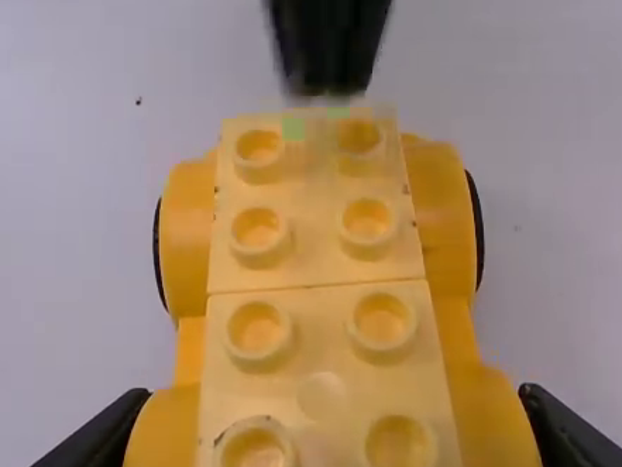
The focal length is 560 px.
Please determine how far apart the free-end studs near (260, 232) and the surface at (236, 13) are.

12.0 cm or so.

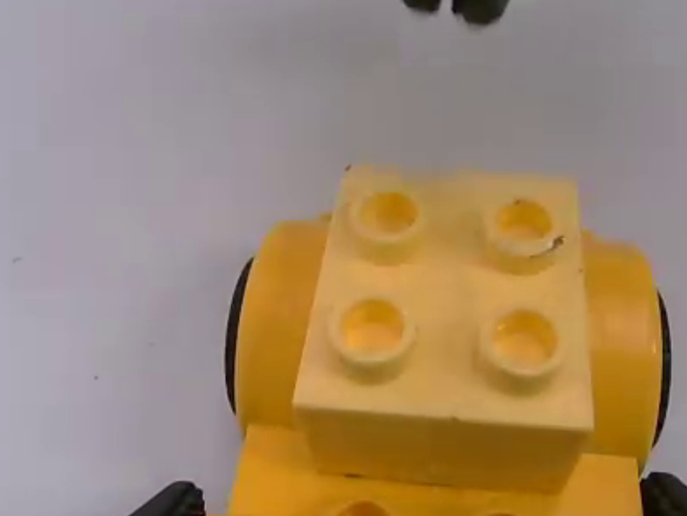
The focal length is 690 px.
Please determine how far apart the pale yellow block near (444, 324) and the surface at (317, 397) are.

1.6 cm or so.

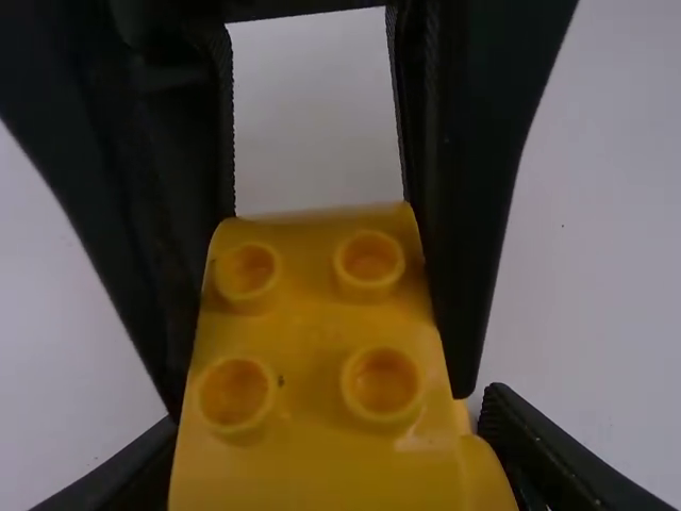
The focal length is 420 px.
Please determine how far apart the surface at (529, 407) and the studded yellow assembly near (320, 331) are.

4.4 cm or so.

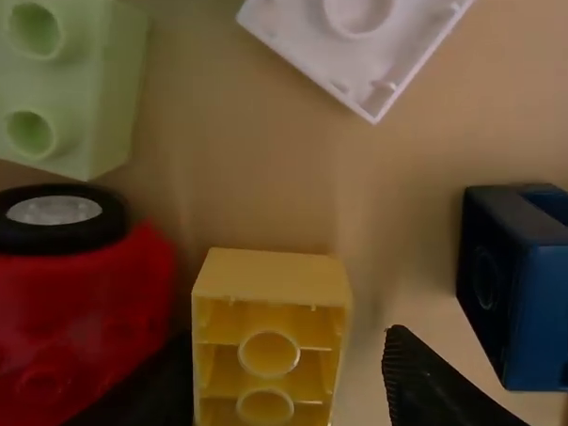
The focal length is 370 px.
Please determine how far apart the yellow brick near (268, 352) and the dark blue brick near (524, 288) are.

5.1 cm or so.

